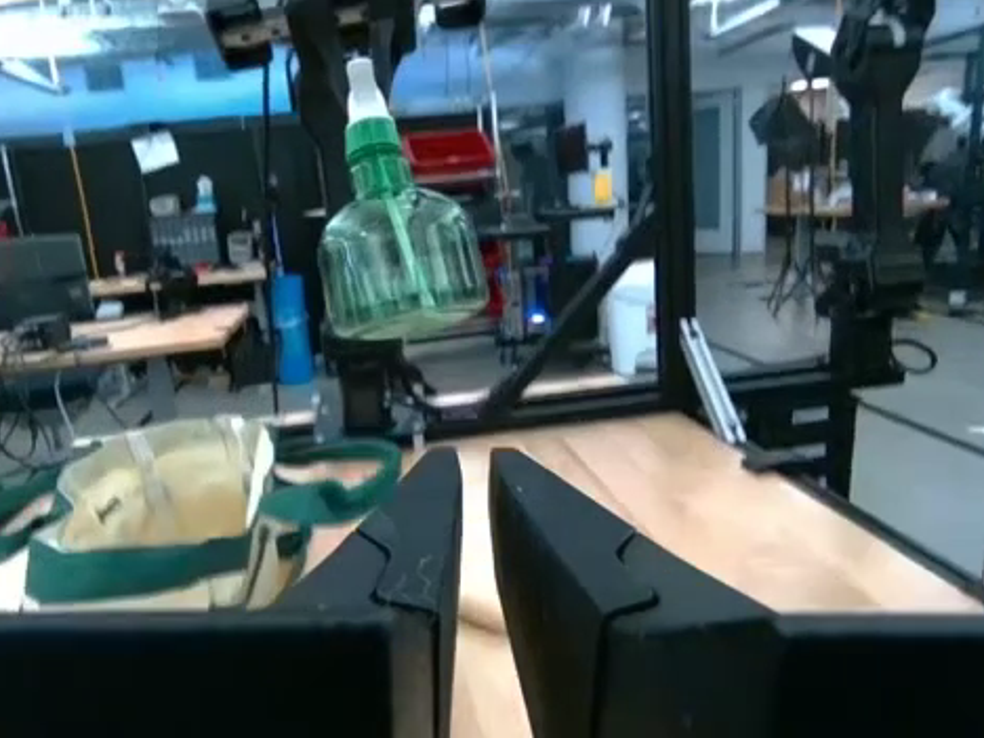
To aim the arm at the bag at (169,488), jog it 0.17 m to the left and 0.17 m down.
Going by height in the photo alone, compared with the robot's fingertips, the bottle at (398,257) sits higher.
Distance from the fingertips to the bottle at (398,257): 0.24 m.
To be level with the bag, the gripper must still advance 0.28 m.
